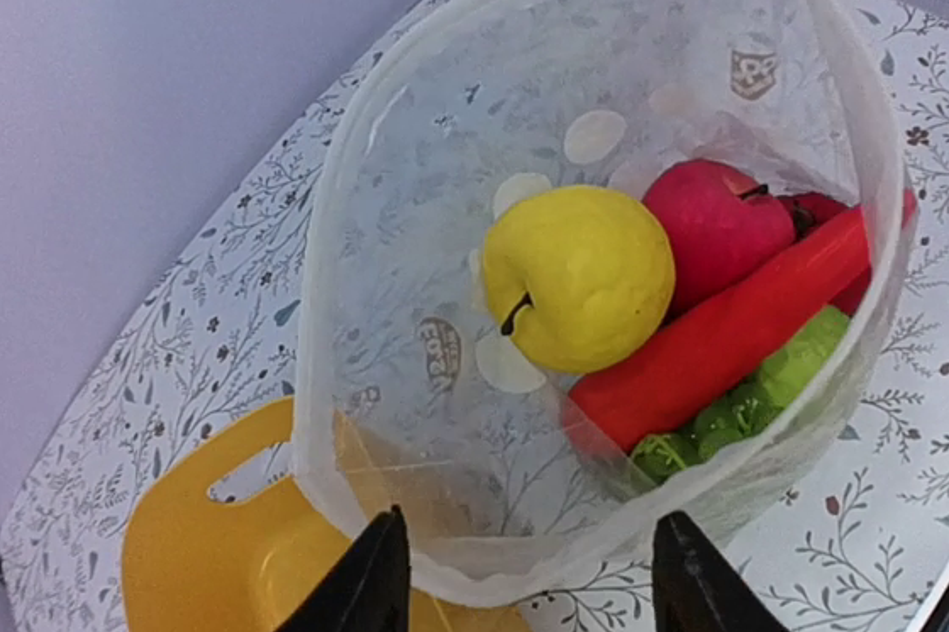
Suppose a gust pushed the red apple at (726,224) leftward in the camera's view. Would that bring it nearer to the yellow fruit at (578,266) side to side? yes
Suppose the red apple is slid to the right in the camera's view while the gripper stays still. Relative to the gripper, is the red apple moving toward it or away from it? away from it
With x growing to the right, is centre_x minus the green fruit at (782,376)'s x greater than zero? no
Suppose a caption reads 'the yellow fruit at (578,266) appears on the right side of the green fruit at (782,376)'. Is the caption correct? no
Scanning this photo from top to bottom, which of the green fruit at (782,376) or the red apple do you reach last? the green fruit
